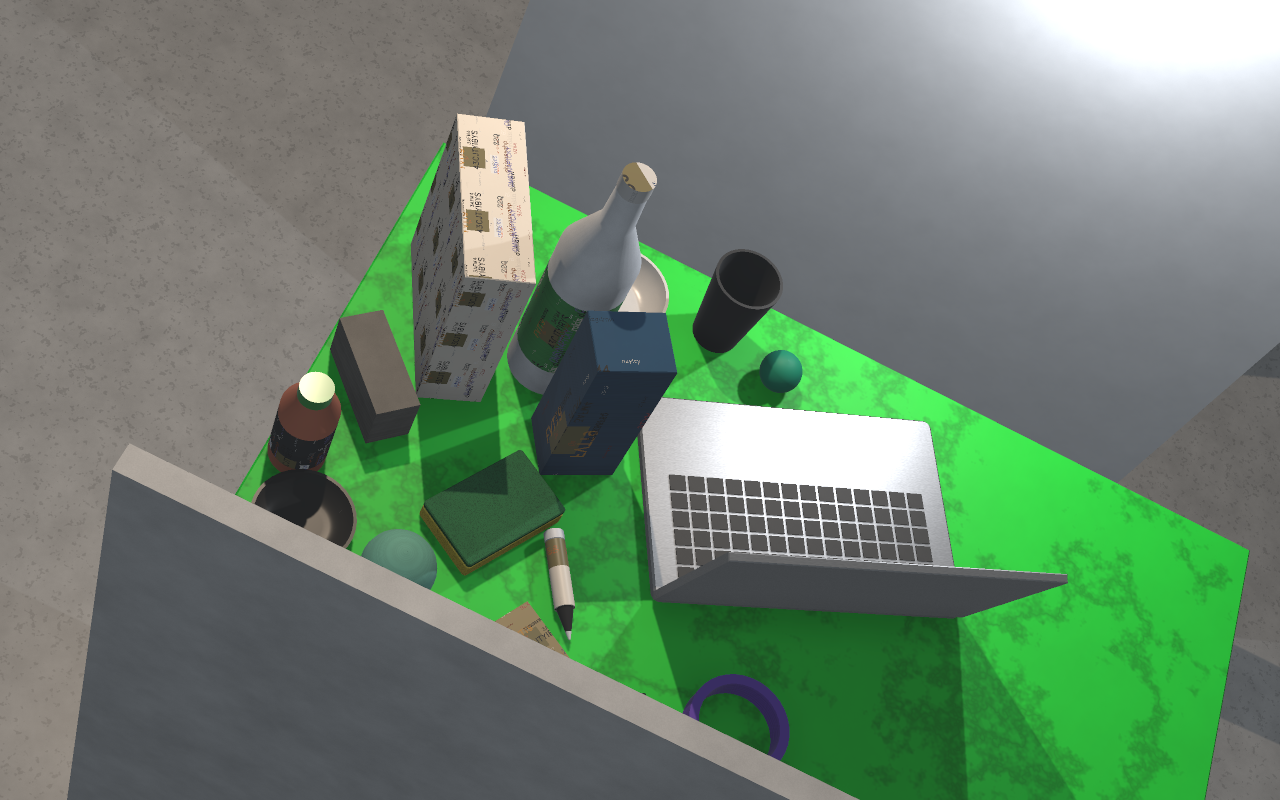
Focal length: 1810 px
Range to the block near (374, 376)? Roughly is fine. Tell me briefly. Depth: 1.6 m.
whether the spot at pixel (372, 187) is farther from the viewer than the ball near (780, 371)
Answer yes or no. Yes.
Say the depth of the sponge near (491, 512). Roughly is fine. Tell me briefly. 1.6 m.
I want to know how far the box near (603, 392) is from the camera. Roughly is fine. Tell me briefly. Its depth is about 1.6 m.
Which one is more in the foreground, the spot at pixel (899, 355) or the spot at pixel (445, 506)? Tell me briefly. The spot at pixel (445, 506), it seems.
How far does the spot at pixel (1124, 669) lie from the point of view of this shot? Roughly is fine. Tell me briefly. Looks like 1.8 m.
